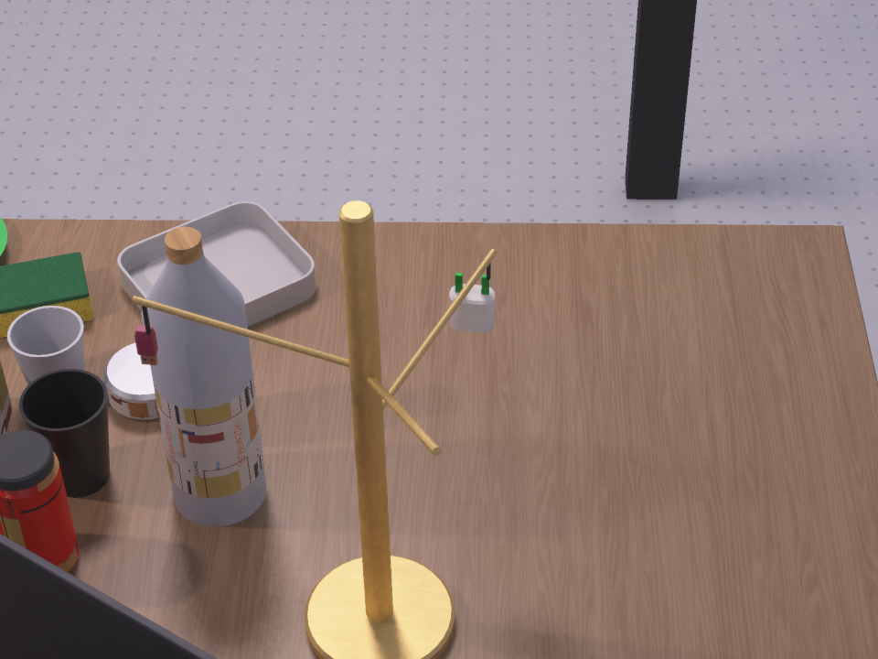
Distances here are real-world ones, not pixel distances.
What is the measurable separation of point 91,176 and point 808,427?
176.1cm

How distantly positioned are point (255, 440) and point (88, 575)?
0.194m

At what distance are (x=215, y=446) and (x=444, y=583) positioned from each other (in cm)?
23.9

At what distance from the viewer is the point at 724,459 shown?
1671 millimetres

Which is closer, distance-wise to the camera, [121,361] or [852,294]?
[121,361]

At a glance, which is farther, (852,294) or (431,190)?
(431,190)

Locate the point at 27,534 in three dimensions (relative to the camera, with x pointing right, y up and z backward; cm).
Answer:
(-35.8, -17.8, -151.8)

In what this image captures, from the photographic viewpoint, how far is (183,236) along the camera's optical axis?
144.0 cm

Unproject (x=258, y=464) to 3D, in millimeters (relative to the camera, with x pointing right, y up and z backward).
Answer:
(-166, -124, -1605)

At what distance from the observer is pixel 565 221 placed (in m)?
3.003

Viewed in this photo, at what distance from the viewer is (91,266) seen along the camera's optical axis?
1.892m

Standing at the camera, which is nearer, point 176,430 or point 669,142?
point 176,430

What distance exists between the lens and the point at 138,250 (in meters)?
1.874

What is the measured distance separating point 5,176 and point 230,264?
1364mm

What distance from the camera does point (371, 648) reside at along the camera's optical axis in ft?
4.911

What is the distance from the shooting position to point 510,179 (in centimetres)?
309.1

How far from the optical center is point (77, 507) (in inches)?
64.47
